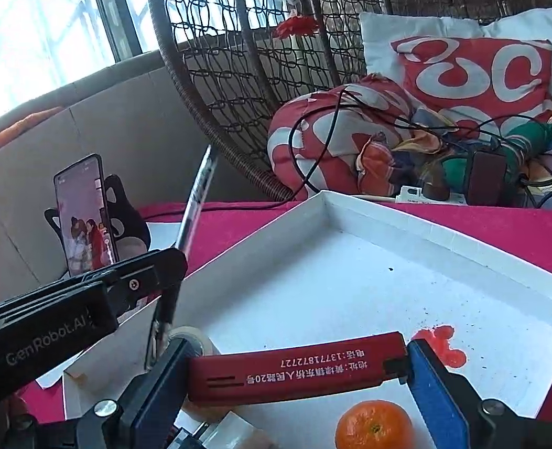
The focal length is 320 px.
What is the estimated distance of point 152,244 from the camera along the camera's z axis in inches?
16.65

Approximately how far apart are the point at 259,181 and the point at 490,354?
35.1 cm

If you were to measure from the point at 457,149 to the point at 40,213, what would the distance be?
72.2 centimetres

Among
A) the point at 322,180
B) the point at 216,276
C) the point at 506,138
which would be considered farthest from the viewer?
the point at 506,138

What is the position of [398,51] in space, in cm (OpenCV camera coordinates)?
(26.4, -39.6, 61.6)

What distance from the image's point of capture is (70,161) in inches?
17.97

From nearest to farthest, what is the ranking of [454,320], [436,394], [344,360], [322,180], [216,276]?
1. [436,394]
2. [344,360]
3. [454,320]
4. [216,276]
5. [322,180]

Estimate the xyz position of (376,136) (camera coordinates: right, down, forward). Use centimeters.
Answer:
(13.0, -11.8, 40.3)

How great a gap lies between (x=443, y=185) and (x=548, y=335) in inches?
8.37

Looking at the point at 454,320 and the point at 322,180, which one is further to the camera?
the point at 322,180

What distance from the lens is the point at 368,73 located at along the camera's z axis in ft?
2.29

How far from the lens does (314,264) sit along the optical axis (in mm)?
291

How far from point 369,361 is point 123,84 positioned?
2.094 ft

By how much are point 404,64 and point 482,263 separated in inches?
23.05

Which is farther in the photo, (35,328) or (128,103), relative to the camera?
(128,103)

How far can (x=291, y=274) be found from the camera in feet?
0.95

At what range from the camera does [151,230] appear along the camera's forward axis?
18.16 inches

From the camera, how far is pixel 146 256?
0.499 feet

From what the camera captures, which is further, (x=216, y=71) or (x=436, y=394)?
(x=216, y=71)

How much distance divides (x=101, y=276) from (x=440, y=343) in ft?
0.66

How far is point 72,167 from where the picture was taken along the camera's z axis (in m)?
0.32

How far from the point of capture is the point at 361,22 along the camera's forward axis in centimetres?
68.4

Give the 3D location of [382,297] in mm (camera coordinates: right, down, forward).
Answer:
(82, 55, 233)
